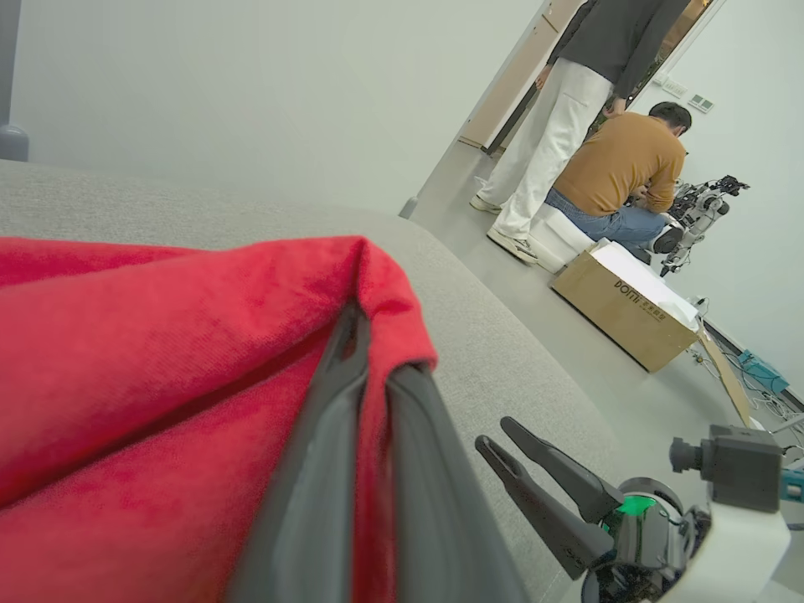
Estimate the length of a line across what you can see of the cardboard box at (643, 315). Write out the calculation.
Actual size ~ 59.2 cm
Edge pixels: (576, 257), (684, 350)
Size in the image = sqrt((684 - 576)**2 + (350 - 257)**2) = 143 px
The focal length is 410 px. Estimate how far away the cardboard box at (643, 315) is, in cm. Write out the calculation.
Distance from the camera = focal length * actual size / size in the image = 410 * 59.2 / 143 = 169.7 cm
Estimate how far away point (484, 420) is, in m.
0.38
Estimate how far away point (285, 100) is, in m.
0.78
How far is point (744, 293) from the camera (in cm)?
297.0
